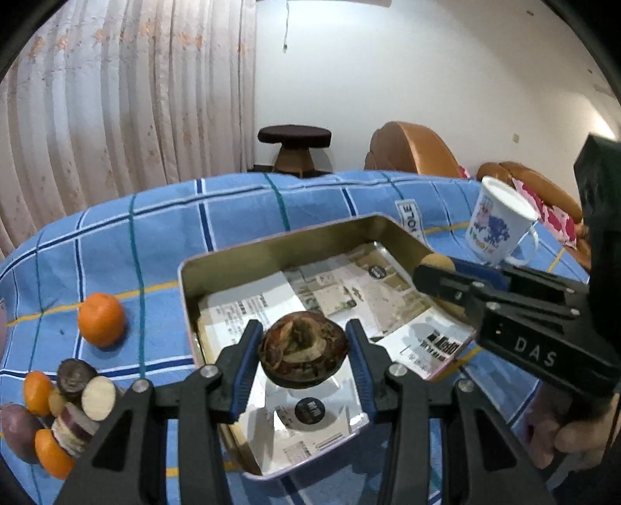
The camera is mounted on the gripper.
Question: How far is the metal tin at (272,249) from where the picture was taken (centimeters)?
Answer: Approximately 19.5 cm.

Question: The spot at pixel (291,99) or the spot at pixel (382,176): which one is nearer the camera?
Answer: The closer one is the spot at pixel (382,176).

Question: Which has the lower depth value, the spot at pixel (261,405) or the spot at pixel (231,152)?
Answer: The spot at pixel (261,405) is closest.

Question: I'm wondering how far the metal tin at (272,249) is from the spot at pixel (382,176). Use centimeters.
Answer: About 18.9 cm.

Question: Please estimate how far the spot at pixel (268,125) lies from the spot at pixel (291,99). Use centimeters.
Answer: Just about 36.3 cm.

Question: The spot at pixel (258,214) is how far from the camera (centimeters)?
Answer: I'd estimate 22.5 cm.

